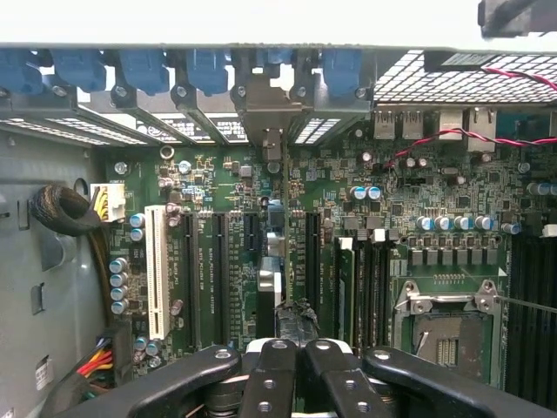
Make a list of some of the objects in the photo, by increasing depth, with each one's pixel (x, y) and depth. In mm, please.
1. blue plastic clip: [145, 70], 103 mm
2. blue plastic clip: [20, 72], 104 mm
3. blue plastic clip: [341, 67], 104 mm
4. blue plastic clip: [85, 70], 104 mm
5. blue plastic clip: [206, 71], 105 mm
6. white expansion slot: [156, 233], 215 mm
7. cylindrical capacitor: [117, 279], 222 mm
8. cylindrical capacitor: [118, 265], 222 mm
9. cylindrical capacitor: [117, 293], 222 mm
10. cylindrical capacitor: [120, 306], 222 mm
11. black memory slot: [312, 219], 223 mm
12. cylindrical capacitor: [359, 192], 223 mm
13. cylindrical capacitor: [177, 306], 226 mm
14. cylindrical capacitor: [153, 347], 226 mm
15. cylindrical capacitor: [442, 223], 227 mm
16. cylindrical capacitor: [481, 222], 228 mm
17. cylindrical capacitor: [424, 223], 228 mm
18. black memory slot: [221, 278], 228 mm
19. cylindrical capacitor: [537, 189], 229 mm
20. cylindrical capacitor: [511, 228], 230 mm

